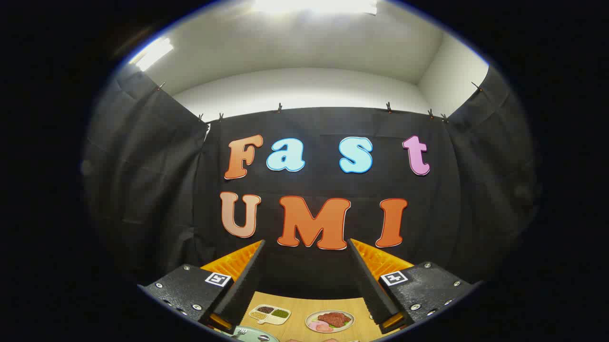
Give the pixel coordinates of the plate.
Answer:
[254, 335]

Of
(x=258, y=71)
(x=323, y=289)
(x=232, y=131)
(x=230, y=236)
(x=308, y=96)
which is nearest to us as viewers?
(x=323, y=289)

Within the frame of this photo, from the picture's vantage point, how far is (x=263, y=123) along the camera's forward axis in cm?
96.9

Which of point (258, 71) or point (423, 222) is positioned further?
point (258, 71)

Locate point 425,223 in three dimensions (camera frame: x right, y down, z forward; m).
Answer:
(0.652, 0.301, 0.656)

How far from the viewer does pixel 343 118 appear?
89.2 centimetres

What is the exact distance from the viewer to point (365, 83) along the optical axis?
1.556 meters

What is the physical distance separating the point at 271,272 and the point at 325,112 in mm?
1160

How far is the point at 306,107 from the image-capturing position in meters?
1.002

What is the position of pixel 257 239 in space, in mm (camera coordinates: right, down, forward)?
(-283, 395, 763)

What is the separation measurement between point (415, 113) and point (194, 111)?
2583 mm

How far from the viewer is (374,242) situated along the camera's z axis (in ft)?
2.238

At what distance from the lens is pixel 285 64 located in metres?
1.585

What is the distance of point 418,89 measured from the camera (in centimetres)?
154.3

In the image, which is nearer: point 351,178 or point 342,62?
point 351,178

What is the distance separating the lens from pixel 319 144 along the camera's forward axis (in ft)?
2.821

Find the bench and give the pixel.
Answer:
[299, 308]

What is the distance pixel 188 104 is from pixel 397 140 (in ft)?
9.193

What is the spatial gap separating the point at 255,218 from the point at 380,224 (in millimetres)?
663
